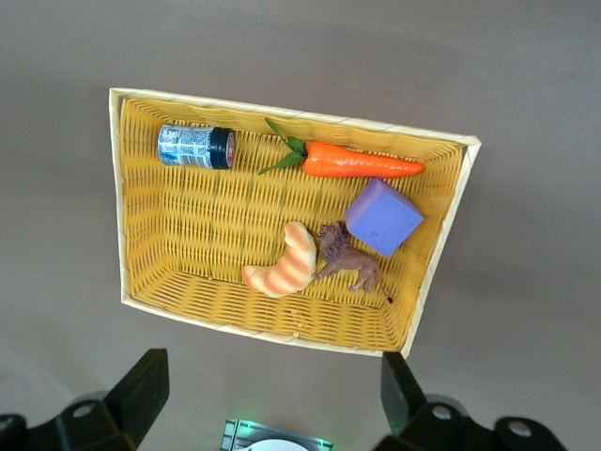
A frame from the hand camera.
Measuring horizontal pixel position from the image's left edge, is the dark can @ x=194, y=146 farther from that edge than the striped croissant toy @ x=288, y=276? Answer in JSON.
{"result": "no"}
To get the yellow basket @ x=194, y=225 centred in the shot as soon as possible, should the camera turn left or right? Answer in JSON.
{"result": "left"}
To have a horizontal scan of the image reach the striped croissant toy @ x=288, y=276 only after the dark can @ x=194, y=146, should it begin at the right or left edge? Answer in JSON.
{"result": "left"}
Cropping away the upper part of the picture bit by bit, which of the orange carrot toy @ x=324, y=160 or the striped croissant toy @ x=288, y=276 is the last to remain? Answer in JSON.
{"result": "the striped croissant toy"}
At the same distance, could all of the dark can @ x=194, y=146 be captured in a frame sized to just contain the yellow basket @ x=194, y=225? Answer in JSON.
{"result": "yes"}
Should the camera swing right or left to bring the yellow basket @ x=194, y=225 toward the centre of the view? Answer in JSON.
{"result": "left"}
